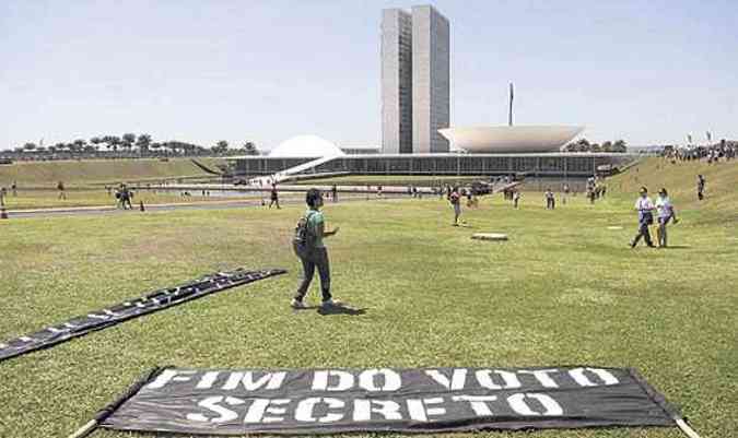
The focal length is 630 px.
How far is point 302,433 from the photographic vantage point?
5676mm

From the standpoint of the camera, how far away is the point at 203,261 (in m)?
15.1

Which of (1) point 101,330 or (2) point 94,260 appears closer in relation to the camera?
(1) point 101,330

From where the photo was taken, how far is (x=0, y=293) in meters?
11.4

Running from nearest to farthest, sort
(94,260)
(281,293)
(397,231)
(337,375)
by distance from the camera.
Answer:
(337,375) → (281,293) → (94,260) → (397,231)

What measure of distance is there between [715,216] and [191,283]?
75.8 feet

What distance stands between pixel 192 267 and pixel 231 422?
29.1 feet

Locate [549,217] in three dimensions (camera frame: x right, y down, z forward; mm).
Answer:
(9015, -55, 31344)

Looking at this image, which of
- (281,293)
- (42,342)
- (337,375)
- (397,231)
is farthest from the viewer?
(397,231)

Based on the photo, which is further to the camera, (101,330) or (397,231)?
(397,231)

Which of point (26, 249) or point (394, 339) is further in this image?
point (26, 249)

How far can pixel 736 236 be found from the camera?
66.0 ft

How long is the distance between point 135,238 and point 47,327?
33.8 feet

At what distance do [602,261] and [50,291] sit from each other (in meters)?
12.3

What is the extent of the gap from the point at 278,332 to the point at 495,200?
43.9m

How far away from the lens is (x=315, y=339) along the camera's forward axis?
28.2 ft

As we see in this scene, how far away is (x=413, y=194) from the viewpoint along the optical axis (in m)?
60.2

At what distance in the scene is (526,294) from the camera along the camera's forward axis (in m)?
11.4

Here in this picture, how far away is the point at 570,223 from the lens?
27797 mm

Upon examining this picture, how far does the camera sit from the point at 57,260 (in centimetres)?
1500

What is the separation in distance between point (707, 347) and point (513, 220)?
21857mm

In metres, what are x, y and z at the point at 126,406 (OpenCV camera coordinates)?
(-2.40, 1.86, 6.21)

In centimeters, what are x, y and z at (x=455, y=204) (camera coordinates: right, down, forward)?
(365, -60, 2650)
